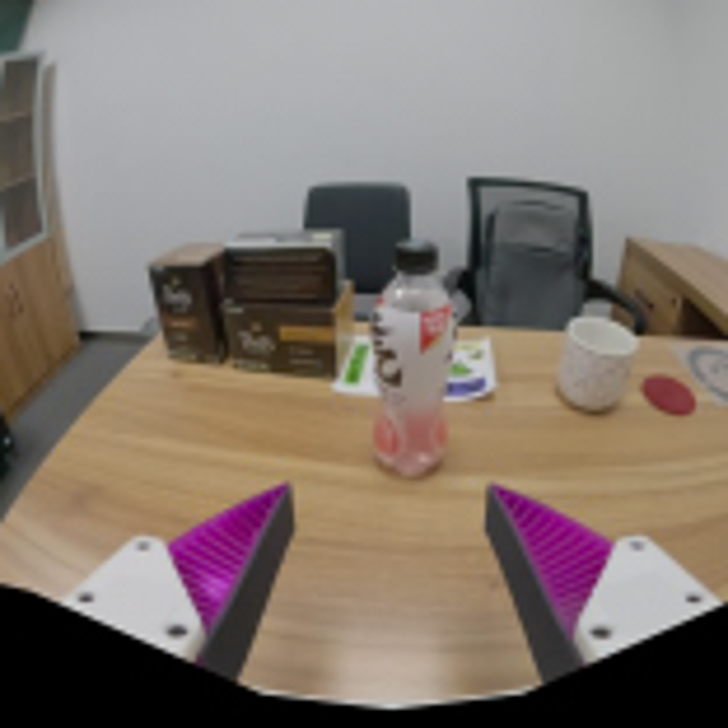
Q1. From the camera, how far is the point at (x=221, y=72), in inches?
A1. Its depth is about 51.5 in.

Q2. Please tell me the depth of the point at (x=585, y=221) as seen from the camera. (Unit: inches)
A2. That's 44.1 in.

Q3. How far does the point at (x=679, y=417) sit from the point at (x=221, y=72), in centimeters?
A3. It's about 187.7 cm.

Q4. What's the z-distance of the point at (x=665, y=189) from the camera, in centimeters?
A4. Roughly 131.8 cm from the viewpoint.

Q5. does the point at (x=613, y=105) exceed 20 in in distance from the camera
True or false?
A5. True.

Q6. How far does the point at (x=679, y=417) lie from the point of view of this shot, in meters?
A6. It's 0.400 m away.

